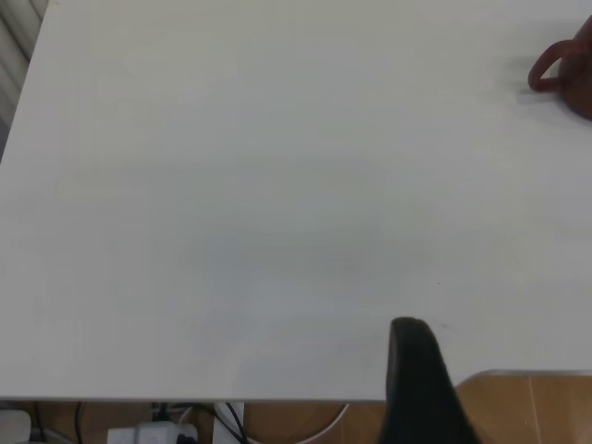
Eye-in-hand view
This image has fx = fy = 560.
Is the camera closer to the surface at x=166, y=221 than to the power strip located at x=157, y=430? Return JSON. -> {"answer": true}
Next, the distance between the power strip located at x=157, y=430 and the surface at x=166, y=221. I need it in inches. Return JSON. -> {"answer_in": 36.7}
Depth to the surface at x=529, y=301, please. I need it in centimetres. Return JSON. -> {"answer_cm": 47.6}
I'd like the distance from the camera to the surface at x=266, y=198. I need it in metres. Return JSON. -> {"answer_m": 0.524}
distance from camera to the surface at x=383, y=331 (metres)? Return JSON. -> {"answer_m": 0.468}
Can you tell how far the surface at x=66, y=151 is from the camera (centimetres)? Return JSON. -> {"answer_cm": 55.2}
